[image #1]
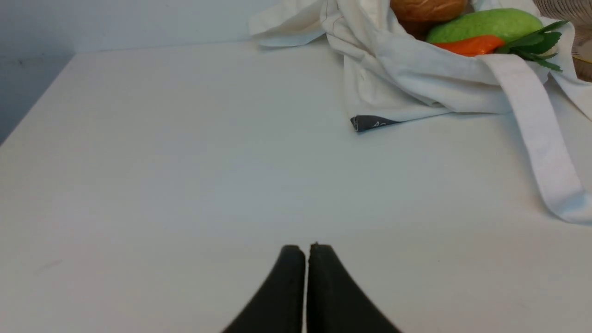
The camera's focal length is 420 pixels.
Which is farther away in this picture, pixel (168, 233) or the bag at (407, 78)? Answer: The bag at (407, 78).
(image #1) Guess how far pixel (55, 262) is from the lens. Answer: 28.7 cm.
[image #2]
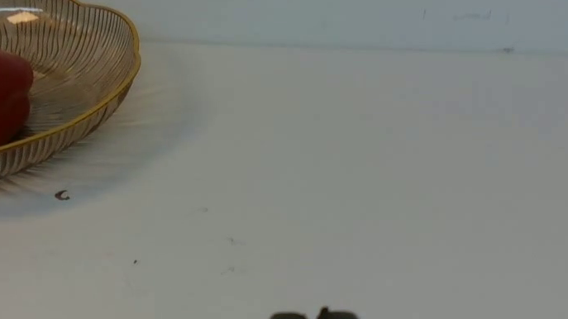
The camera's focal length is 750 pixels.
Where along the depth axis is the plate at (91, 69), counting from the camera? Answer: 50.2 cm.
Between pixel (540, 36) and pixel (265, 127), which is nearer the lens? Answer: Pixel (265, 127).
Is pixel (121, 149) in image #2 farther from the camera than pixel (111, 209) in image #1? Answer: Yes.
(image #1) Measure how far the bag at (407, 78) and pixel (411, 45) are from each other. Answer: 3.1 cm.
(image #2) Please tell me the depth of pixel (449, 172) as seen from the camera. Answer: 42.5 cm.
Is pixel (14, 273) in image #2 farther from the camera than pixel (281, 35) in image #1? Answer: No.
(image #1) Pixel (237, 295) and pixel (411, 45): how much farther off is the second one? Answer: 8.5 cm.
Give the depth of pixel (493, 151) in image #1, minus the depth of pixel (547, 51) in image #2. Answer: -21.3 cm.
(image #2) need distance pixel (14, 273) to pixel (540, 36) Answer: 40.7 cm.
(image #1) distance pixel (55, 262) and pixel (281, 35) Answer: 34.6 cm.
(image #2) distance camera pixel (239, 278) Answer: 34.8 cm.
